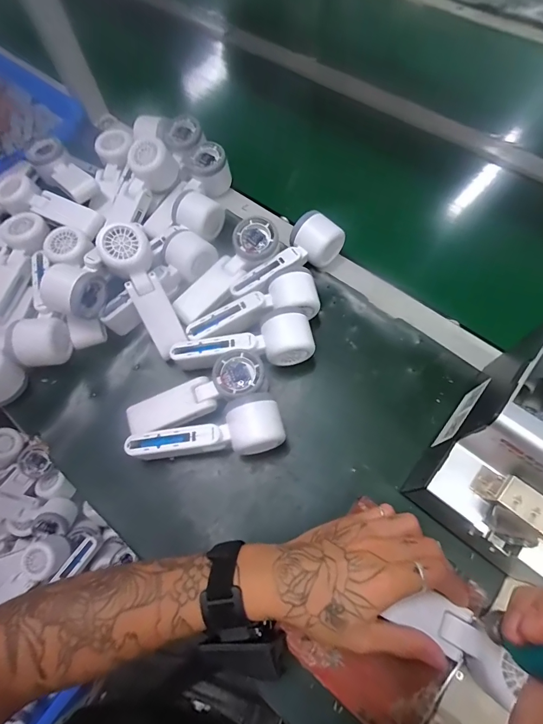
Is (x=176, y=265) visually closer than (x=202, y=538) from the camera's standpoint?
No

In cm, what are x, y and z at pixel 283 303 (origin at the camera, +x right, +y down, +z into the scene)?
(1.5, -7.0, 43.9)

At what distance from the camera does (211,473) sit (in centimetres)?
41.5

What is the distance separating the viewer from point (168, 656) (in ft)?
1.46

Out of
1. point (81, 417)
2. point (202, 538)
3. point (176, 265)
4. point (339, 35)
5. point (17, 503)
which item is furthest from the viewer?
point (339, 35)

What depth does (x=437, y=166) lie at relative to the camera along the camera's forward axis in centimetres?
77.4

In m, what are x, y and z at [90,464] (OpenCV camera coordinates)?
(-0.205, 0.116, 0.415)

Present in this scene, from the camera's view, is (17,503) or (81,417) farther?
(17,503)

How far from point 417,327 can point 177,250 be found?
321 mm

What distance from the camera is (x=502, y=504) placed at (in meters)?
0.29

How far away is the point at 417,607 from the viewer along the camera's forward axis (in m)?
0.30

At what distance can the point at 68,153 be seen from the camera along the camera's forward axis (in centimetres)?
57.3

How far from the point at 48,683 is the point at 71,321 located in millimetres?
359

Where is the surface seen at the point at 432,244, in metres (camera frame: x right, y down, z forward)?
(0.377, -0.275, 0.860)

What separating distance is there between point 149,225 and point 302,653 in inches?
21.32

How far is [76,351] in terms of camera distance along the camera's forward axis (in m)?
0.47

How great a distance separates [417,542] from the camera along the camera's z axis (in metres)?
0.30

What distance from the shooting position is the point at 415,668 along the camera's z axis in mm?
302

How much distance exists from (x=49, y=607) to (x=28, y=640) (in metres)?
0.02

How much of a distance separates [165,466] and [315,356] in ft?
0.72

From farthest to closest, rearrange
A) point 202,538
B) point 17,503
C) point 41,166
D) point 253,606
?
point 17,503 → point 41,166 → point 202,538 → point 253,606

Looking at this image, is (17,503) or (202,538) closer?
(202,538)

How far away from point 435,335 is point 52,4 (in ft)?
2.23
